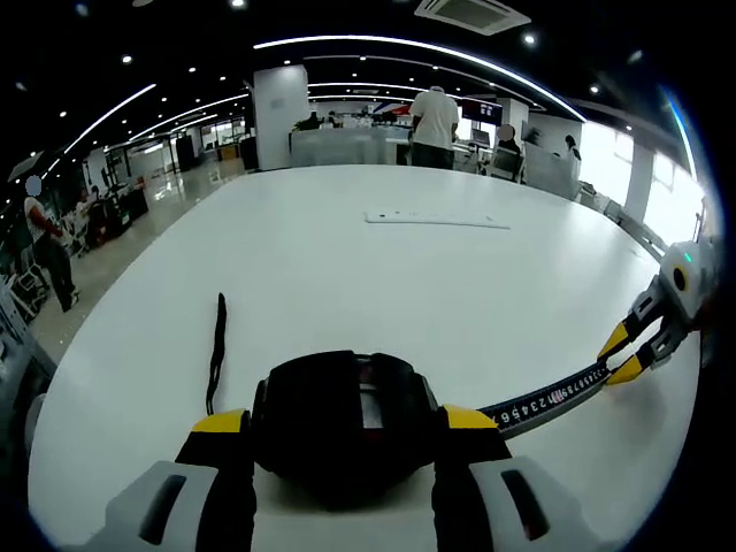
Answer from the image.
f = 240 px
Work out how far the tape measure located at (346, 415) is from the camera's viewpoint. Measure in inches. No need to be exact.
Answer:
Its depth is about 3 inches.
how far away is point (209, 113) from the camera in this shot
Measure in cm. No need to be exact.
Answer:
Point (209, 113) sits about 412 centimetres away.
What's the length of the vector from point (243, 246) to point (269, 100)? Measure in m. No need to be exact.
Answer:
Approximately 5.42 metres.
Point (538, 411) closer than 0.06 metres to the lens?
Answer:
Nope.
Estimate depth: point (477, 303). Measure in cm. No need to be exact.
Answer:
It's about 24 centimetres away.
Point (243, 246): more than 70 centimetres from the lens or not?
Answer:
Nope.
